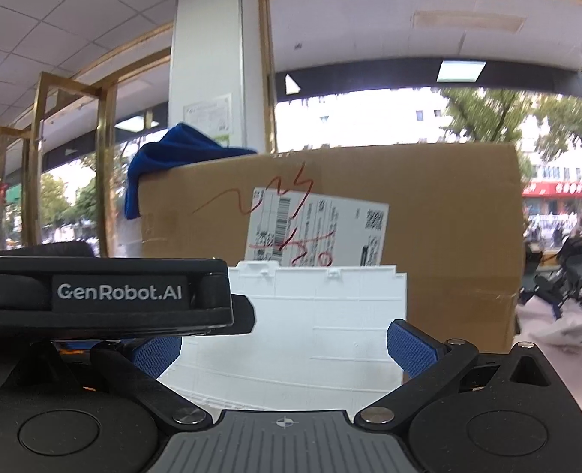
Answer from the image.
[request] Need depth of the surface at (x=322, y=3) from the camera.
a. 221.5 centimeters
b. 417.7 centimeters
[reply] a. 221.5 centimeters
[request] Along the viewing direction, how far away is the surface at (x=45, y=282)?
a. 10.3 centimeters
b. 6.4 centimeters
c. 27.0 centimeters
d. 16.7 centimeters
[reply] b. 6.4 centimeters
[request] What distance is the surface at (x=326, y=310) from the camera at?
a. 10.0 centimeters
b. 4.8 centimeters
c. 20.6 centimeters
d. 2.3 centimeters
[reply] c. 20.6 centimeters
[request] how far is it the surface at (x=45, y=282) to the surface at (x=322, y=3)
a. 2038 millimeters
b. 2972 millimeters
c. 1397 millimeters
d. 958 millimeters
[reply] b. 2972 millimeters
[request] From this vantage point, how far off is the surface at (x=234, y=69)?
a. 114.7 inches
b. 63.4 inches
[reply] b. 63.4 inches
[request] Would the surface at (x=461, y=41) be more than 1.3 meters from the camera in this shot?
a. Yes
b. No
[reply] a. Yes
